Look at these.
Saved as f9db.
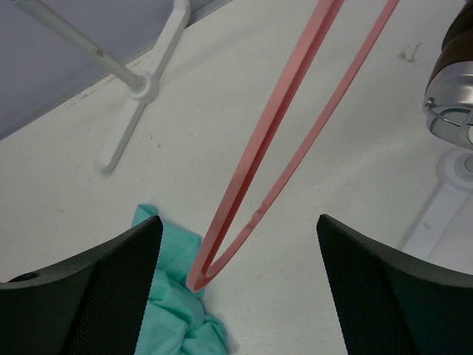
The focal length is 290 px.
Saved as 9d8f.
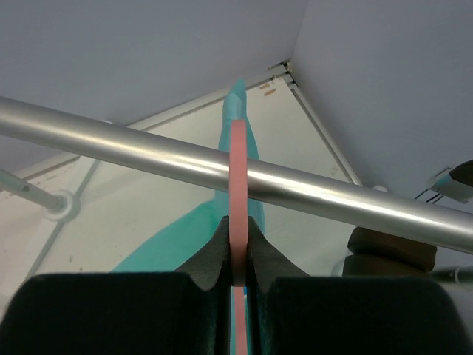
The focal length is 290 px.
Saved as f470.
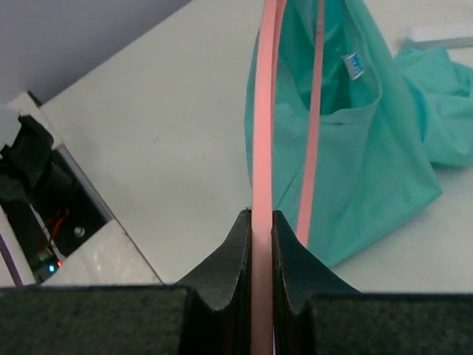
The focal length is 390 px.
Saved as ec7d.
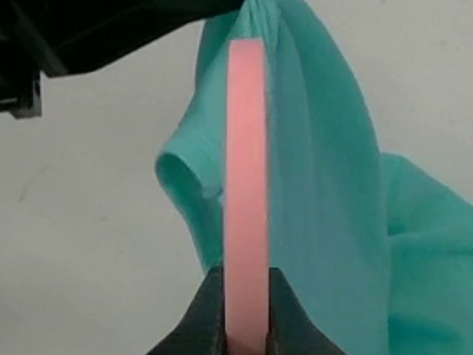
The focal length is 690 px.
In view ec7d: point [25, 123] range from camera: 71 cm
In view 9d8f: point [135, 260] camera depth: 53 cm
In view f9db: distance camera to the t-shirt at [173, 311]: 43 cm
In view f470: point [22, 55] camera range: 73 cm
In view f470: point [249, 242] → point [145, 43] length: 74 cm
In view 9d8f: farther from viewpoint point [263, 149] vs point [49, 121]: Point [263, 149]
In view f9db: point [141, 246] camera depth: 12 cm
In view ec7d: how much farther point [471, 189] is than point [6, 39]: 29 cm
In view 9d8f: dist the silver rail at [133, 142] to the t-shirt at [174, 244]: 44 cm
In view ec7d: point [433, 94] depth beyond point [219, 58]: 30 cm
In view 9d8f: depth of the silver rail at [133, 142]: 14 cm
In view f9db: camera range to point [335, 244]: 13 cm
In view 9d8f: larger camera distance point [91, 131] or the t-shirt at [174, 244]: The t-shirt at [174, 244]
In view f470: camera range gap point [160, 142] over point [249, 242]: 50 cm
